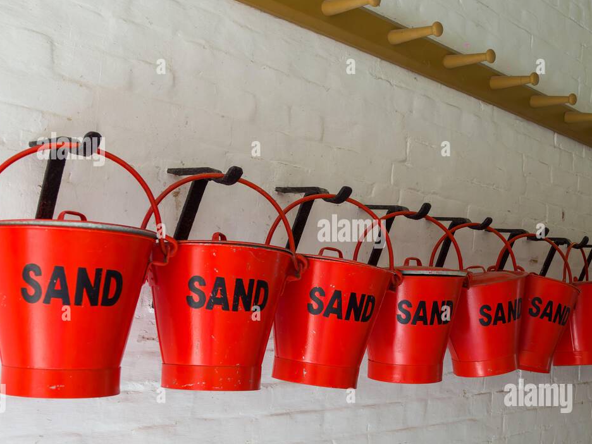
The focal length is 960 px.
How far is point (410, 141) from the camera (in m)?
2.51
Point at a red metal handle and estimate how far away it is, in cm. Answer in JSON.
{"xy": [34, 150], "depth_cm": 155.7}
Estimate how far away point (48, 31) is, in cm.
174.4
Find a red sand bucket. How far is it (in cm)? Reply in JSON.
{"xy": [62, 293], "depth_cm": 145.5}
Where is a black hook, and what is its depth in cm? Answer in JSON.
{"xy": [59, 168], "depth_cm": 168.3}
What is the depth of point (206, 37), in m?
2.00
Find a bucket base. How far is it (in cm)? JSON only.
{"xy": [60, 382], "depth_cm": 147.9}
